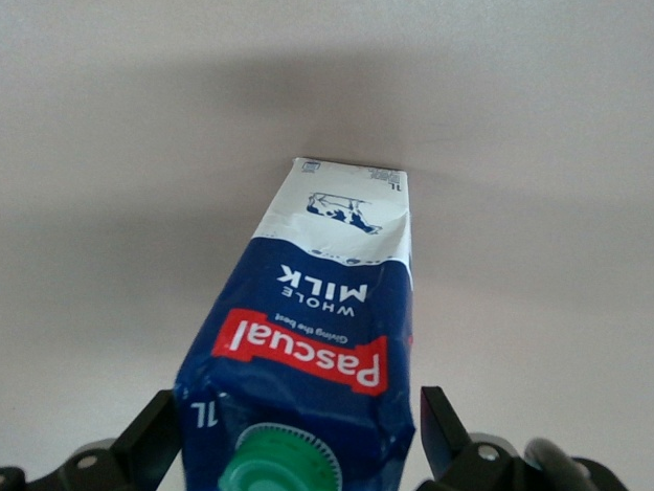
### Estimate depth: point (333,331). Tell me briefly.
In this image, the depth of point (333,331) is roughly 14 centimeters.

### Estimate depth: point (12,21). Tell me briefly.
In this image, the depth of point (12,21) is roughly 25 centimeters.

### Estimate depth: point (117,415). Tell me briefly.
In this image, the depth of point (117,415) is roughly 42 centimeters.

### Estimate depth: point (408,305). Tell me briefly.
In this image, the depth of point (408,305) is roughly 16 centimeters.

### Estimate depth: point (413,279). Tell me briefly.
In this image, the depth of point (413,279) is roughly 31 centimeters.

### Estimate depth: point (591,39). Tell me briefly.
In this image, the depth of point (591,39) is roughly 22 centimeters.

